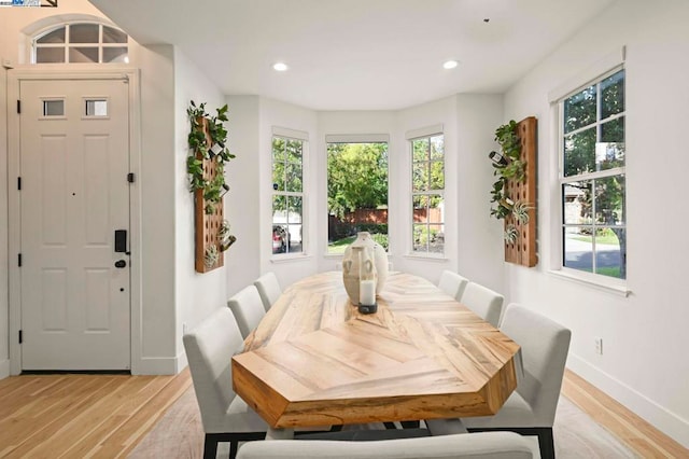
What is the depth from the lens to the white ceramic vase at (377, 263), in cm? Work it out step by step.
Edges: (358, 233), (357, 301)
Actual size across the view ≈ 40.6 cm
Size in the image = √((358 - 357)² + (301 - 233)²) = 68 px
Focal length ≈ 400 px
Depth = focal length · actual size / size in the image = 400 · 40.6 / 68 = 238.8 cm
